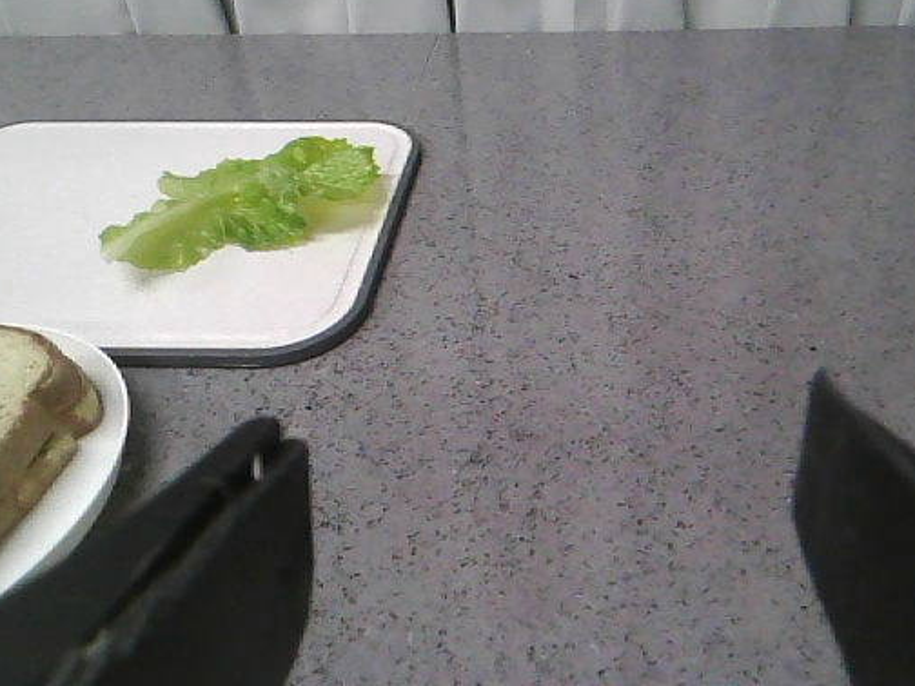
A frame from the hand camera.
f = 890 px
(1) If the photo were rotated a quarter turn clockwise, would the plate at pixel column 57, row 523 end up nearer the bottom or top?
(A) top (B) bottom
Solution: (A)
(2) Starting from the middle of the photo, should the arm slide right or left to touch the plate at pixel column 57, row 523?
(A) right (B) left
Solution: (B)
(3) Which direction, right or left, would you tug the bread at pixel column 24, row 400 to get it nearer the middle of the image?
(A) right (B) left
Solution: (A)
